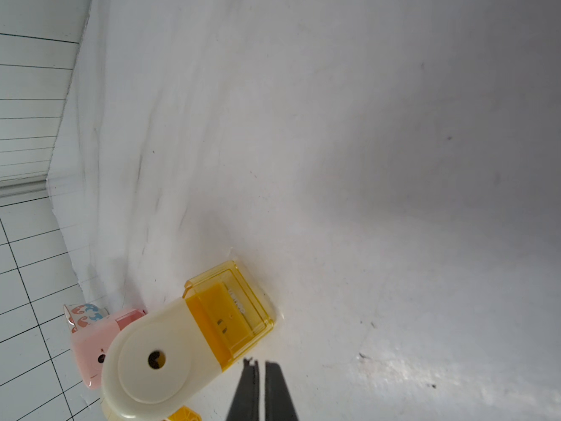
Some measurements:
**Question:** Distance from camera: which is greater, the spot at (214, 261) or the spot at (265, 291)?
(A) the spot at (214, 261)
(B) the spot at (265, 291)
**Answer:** A

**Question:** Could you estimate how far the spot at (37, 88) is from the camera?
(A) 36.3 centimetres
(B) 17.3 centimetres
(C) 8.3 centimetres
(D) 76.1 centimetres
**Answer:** A

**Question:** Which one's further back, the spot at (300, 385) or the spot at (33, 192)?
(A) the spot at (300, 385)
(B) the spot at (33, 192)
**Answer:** B

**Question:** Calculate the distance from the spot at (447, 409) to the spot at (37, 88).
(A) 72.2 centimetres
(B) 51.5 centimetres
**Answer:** B

